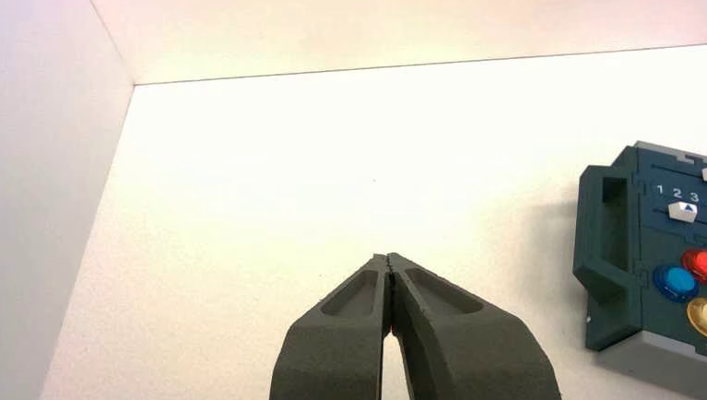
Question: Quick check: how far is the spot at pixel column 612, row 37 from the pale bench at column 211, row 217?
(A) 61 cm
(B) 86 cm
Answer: A

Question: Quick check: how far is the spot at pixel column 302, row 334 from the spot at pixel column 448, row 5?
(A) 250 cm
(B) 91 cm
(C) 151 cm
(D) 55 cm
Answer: D

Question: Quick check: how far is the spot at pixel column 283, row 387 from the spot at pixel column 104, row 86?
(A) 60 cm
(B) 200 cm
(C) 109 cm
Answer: A

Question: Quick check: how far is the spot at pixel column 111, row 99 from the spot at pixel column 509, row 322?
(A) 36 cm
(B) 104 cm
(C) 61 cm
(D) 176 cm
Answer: C

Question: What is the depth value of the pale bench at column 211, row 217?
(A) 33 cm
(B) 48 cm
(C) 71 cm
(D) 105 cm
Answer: B

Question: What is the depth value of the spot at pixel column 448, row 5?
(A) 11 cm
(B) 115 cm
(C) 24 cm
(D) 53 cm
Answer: D

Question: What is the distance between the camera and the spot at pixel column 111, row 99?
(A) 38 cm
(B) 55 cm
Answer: B

